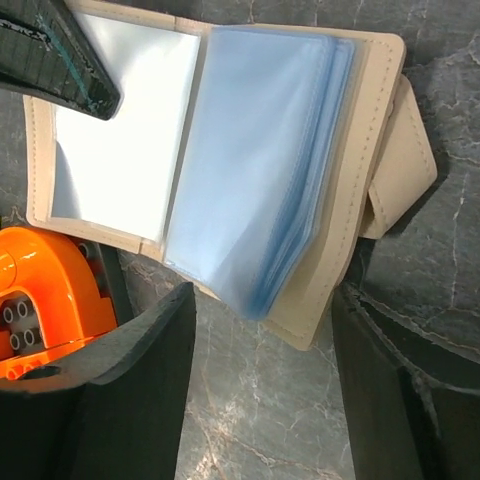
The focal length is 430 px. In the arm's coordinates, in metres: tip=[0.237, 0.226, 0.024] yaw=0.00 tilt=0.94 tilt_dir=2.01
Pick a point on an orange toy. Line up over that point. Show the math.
Orange toy: pixel (27, 262)
Going straight down, the gripper lands at: (263, 290)
Offset right in the picture ≈ -0.131 m
Offset up in the picture ≈ 0.002 m
Picture right, in the arm's axes = (cos(yaw), sin(yaw)) = (cos(0.00), sin(0.00)) = (1.000, 0.000)
Picture up, in the arm's axes = (-sin(yaw), cos(yaw)) = (0.000, 1.000)
Move = offset right · picture right + offset up · picture up = -0.131 · (1.000, 0.000) + 0.002 · (0.000, 1.000) = (-0.131, 0.002) m
Goal = tip + move = (0.237, 0.226) + (-0.131, 0.002) = (0.106, 0.228) m
Length of the move = √((-0.131)² + 0.002²) = 0.131 m
Lined up already (within 0.02 m)? 0.131 ≥ 0.02, so no
